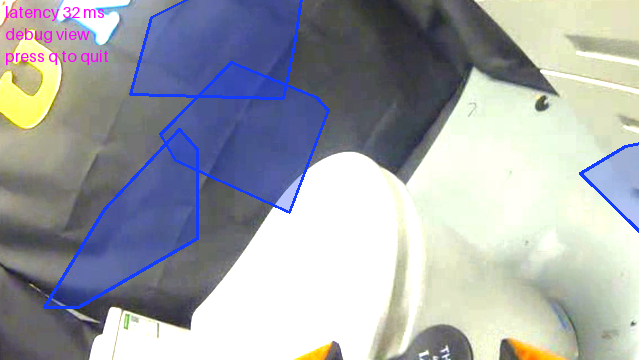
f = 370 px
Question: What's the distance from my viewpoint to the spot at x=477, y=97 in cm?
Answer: about 85.7 centimeters

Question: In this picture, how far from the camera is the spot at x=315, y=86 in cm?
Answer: about 104.7 centimeters

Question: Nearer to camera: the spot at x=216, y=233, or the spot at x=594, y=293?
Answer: the spot at x=594, y=293

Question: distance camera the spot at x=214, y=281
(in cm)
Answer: about 118.5 centimeters

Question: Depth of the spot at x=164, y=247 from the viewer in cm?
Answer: about 112.3 centimeters

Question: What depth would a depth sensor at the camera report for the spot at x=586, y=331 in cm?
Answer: about 39.5 centimeters

